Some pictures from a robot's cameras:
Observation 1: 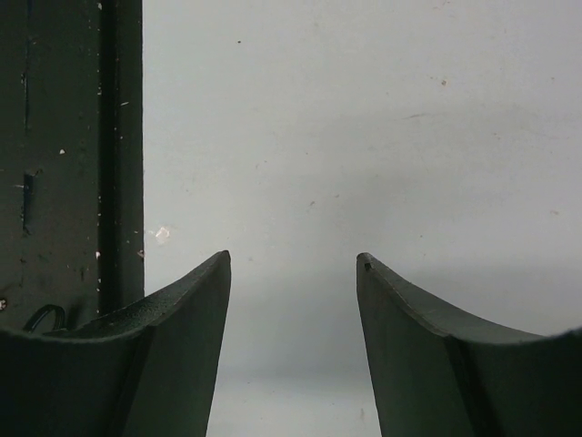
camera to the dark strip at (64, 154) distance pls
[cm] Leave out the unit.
28.7
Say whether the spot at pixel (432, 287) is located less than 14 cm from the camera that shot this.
No.
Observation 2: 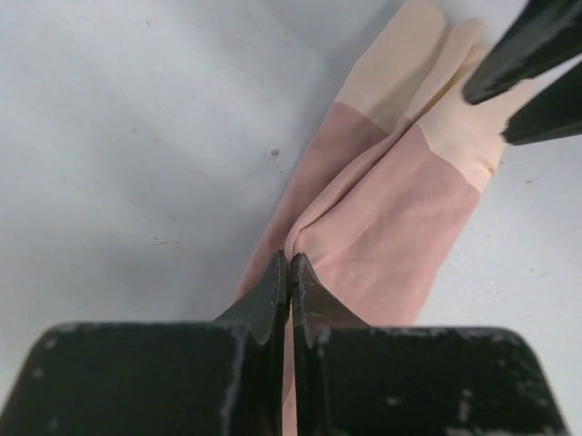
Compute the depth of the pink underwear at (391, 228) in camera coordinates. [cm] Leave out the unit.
16.4
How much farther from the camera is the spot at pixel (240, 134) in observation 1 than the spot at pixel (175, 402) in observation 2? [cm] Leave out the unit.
25.7
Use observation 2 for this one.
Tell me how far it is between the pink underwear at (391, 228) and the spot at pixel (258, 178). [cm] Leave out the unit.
6.8
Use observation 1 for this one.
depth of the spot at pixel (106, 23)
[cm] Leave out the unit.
30.3
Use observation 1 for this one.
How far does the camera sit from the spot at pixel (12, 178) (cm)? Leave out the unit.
28.4
